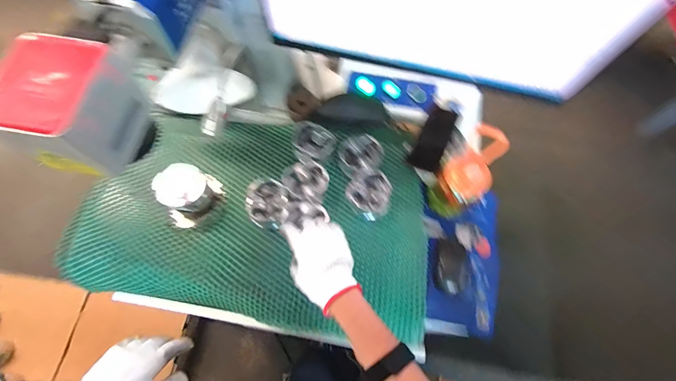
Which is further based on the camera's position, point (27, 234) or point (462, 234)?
point (27, 234)

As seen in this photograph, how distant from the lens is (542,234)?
2087 mm

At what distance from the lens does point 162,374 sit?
43.04 inches

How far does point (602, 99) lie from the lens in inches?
74.36

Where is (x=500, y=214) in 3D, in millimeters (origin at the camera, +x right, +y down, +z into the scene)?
(1123, 168, 2290)

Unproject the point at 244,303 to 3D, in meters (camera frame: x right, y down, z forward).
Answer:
(-0.181, 0.218, 0.640)

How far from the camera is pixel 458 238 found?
2.290ft

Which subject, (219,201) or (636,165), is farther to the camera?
(636,165)

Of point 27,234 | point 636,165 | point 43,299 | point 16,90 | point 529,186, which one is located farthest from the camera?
point 529,186

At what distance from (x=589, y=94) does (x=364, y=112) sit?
1.86 metres

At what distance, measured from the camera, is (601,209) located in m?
1.91

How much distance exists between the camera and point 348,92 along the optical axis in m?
0.78

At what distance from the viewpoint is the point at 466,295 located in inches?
24.76

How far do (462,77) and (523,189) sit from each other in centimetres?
196.7

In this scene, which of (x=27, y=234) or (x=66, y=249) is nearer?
(x=66, y=249)

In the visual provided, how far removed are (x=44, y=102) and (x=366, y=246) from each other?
1.720ft

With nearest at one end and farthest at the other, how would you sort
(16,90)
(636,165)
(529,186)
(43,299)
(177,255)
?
(16,90)
(177,255)
(43,299)
(636,165)
(529,186)

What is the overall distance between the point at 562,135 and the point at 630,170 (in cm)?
40.1

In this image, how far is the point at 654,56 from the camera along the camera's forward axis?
1.68 metres

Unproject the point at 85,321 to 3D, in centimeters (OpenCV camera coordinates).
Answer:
(-91.2, 47.1, 119.5)

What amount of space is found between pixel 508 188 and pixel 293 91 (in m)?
1.99

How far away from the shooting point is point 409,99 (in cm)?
77.3

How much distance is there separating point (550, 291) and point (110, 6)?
231.4 cm
